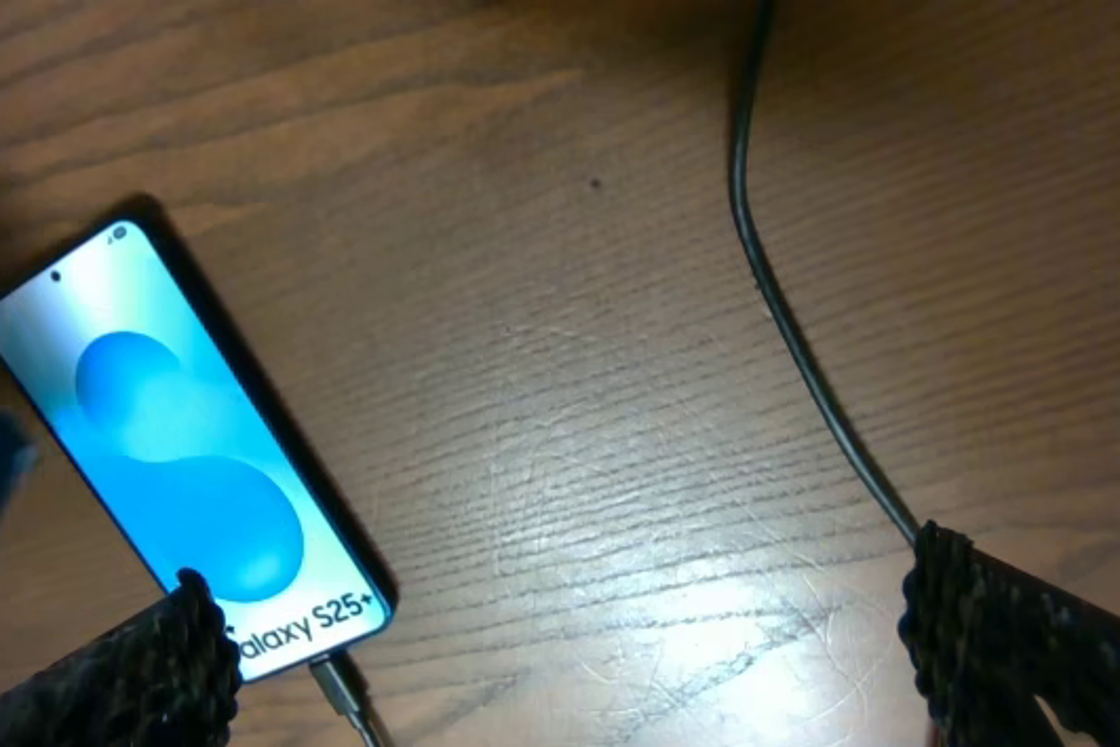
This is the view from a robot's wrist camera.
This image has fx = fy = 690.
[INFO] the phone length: 0.154 metres
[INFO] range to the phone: 0.214 metres
